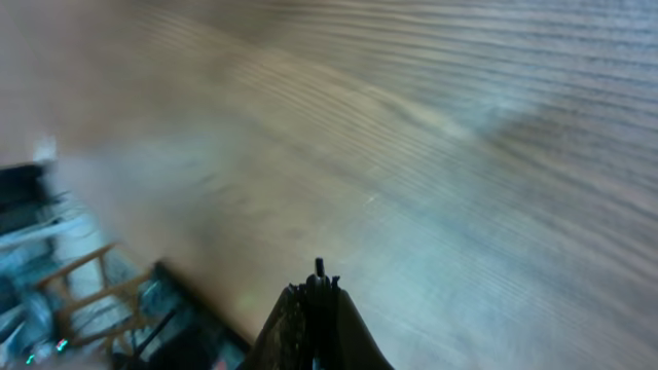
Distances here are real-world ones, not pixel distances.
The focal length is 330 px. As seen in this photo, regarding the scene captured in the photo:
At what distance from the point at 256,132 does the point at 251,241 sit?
0.432 ft

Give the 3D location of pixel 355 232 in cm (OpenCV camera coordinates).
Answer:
(2.6, 4.5, 30.3)

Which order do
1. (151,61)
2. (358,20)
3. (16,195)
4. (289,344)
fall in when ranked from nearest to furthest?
(289,344), (358,20), (151,61), (16,195)

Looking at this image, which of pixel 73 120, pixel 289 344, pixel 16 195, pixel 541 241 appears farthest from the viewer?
pixel 16 195

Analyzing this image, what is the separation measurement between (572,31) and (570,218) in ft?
0.36

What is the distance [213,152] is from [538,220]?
0.32 meters

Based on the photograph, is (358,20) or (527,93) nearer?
(527,93)

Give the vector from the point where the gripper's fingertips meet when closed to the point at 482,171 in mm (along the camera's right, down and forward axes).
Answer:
(108, -43, 133)

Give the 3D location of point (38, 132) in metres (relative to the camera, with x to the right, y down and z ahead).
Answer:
(-0.593, -0.106, 0.681)

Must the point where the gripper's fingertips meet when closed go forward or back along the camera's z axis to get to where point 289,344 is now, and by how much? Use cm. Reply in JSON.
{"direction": "back", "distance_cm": 3.3}

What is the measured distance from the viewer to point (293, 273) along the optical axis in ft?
1.20

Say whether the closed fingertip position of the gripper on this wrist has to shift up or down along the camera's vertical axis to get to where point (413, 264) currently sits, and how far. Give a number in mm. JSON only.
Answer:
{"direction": "down", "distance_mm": 33}

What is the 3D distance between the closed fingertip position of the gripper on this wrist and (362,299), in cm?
24.0

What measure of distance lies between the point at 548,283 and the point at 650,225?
6.6cm

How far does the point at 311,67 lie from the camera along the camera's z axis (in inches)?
11.02

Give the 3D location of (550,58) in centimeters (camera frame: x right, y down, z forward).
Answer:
(13.0, -7.2, 19.1)

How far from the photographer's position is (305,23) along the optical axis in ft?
0.89

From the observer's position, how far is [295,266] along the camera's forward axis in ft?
1.18

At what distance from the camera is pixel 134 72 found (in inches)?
16.92

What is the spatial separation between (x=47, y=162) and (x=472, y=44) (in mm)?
847

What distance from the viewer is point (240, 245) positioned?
405 millimetres

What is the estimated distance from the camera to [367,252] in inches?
11.85

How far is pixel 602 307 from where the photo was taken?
0.21m

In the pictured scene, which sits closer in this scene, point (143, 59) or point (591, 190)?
point (591, 190)

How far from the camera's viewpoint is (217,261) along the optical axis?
443 millimetres

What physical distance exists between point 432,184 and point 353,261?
0.361 feet
